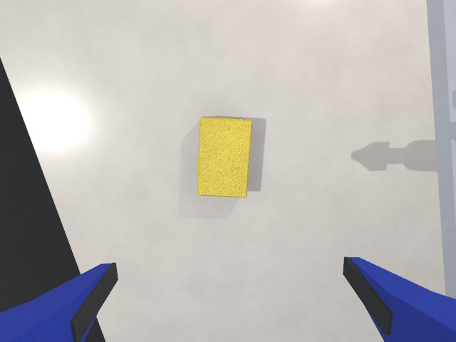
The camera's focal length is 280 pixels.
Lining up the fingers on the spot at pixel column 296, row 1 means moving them 9 centimeters right and 19 centimeters up.
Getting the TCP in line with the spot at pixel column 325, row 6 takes 13 centimeters right and 19 centimeters up.
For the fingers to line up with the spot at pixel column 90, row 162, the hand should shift 20 centimeters left.
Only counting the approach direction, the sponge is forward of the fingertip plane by 27 centimeters.
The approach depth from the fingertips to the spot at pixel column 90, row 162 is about 30 centimeters.
